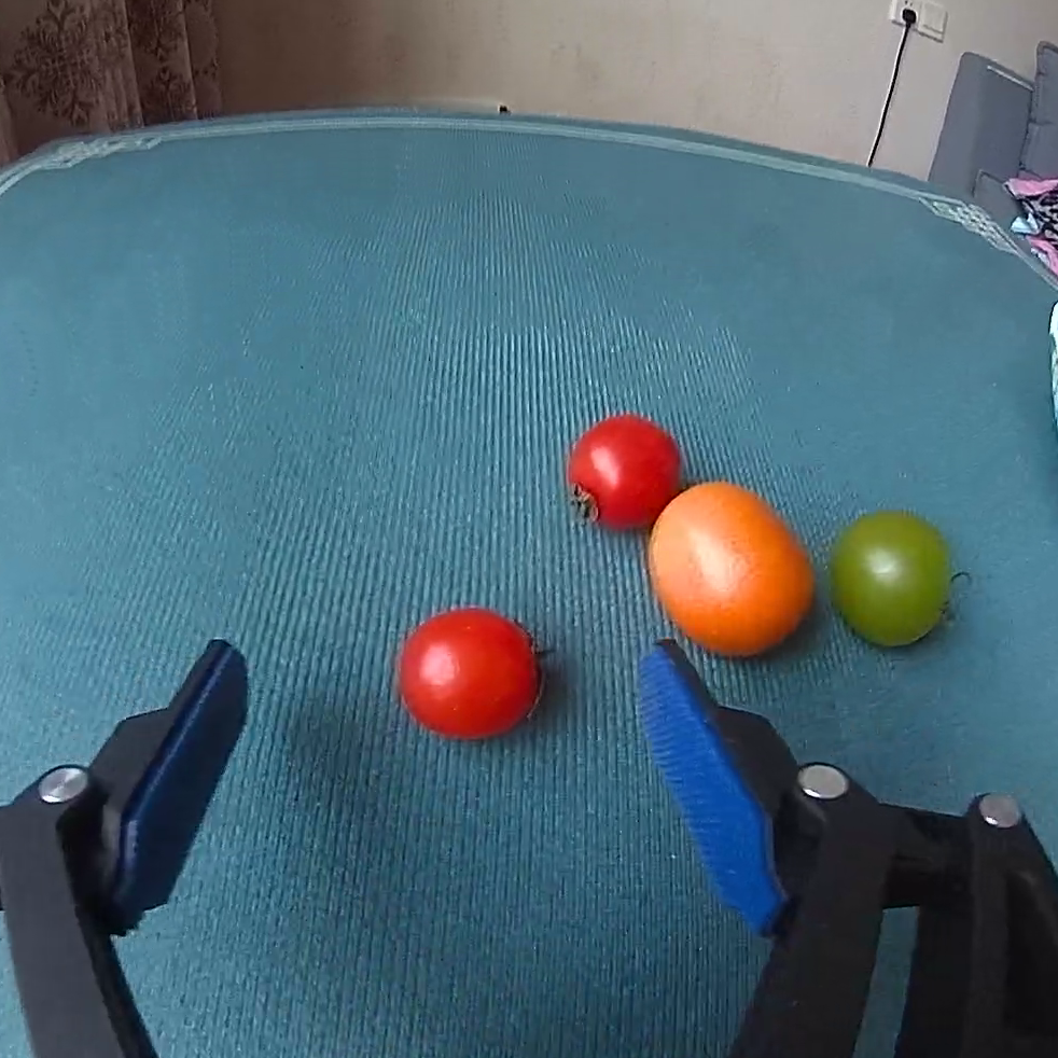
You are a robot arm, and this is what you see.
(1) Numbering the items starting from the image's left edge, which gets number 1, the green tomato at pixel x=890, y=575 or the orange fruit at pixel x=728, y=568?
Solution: the orange fruit
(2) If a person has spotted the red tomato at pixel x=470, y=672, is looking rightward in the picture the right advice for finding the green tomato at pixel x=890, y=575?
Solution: yes
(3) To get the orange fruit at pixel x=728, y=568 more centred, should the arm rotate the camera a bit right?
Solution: yes
